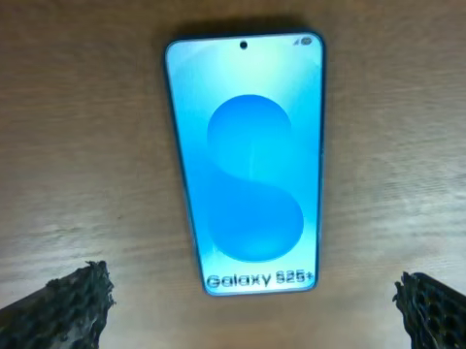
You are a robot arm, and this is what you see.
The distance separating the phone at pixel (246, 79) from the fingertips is 3.9in.
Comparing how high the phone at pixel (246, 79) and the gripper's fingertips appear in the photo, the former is higher.
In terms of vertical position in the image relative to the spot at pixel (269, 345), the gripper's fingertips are further up.
